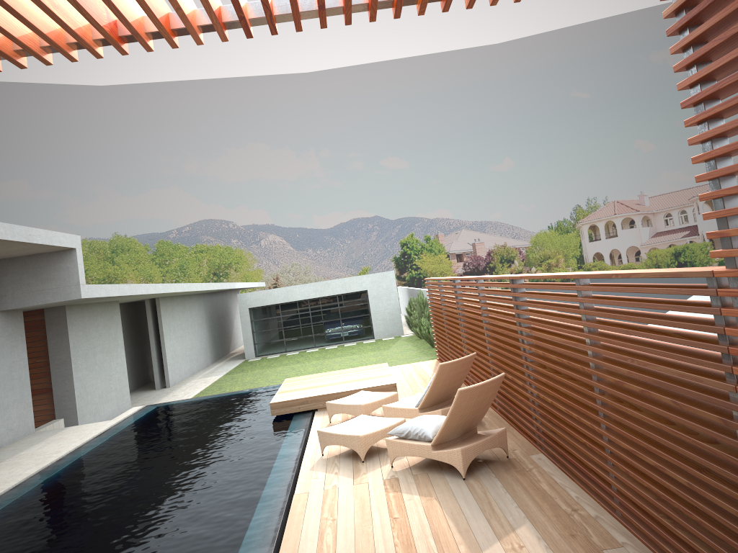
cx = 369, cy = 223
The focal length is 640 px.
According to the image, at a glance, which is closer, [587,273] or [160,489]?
[587,273]

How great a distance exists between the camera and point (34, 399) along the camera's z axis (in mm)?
14215

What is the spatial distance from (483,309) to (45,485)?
233 inches

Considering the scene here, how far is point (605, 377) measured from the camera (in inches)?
169

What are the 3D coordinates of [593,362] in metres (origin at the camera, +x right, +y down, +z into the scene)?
(1.57, 0.98, 4.46)

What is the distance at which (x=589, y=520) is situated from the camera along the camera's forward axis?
4528 millimetres

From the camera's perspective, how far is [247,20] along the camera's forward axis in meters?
2.71

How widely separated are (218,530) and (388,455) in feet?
6.87

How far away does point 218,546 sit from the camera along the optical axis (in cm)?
511

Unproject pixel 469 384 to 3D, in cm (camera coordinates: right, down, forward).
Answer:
(159, 257, 1010)

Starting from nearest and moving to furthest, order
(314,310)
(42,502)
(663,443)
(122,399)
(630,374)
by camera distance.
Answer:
(663,443) → (630,374) → (42,502) → (122,399) → (314,310)

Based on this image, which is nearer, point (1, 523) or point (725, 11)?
point (725, 11)

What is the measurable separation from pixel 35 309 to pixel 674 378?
46.7ft

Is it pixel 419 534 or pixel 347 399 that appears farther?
pixel 347 399

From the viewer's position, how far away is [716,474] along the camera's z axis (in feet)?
10.4

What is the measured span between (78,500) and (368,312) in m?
20.6

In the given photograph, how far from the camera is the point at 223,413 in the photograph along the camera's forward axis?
36.2 feet

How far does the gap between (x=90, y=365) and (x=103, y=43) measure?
14018 mm

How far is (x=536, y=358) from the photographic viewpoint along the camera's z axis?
19.3 feet

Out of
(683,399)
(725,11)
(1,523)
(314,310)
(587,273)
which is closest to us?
(725,11)

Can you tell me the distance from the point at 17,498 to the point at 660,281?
41.9m

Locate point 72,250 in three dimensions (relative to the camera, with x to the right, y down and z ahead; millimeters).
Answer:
(-5395, 494, 11585)

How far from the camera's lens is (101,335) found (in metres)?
16.0
